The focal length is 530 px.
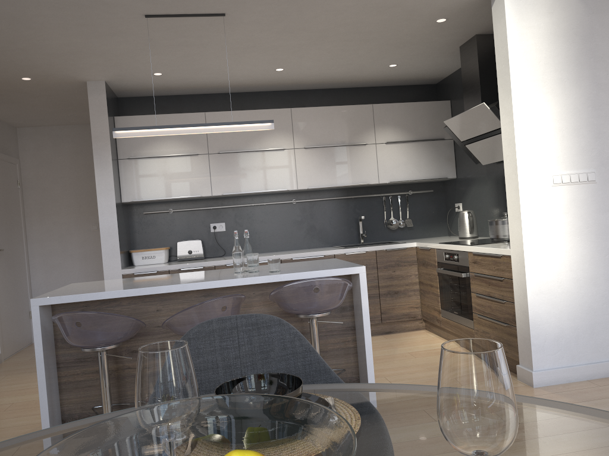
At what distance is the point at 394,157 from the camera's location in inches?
208

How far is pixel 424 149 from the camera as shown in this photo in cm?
533

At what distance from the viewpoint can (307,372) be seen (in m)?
1.43

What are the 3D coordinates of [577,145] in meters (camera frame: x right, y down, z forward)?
(1.71, -0.52, 3.31)

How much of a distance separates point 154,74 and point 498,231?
3.13m

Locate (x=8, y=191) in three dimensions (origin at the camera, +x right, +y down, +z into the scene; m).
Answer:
(-3.21, -0.40, 5.73)

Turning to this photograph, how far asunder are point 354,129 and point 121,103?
230 cm

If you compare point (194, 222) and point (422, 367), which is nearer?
point (422, 367)

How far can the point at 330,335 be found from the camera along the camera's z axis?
3.26 m

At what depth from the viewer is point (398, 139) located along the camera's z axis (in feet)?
17.3

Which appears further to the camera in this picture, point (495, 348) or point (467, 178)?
point (467, 178)

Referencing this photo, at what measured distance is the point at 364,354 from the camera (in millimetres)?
3125

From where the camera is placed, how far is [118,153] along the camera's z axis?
4.86 metres

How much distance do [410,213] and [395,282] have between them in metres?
0.97

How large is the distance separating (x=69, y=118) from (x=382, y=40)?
3.68m

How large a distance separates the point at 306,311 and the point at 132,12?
2.10 m

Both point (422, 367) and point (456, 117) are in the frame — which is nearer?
point (422, 367)

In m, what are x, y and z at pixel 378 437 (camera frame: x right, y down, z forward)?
(0.12, 0.35, 0.87)

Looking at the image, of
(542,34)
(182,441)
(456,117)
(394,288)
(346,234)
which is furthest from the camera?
(346,234)

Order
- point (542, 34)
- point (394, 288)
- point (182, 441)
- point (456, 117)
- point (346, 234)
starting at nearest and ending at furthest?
point (182, 441)
point (542, 34)
point (456, 117)
point (394, 288)
point (346, 234)

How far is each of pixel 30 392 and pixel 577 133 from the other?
4322 mm

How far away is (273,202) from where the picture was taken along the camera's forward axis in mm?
5363

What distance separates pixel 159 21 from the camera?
3385 millimetres
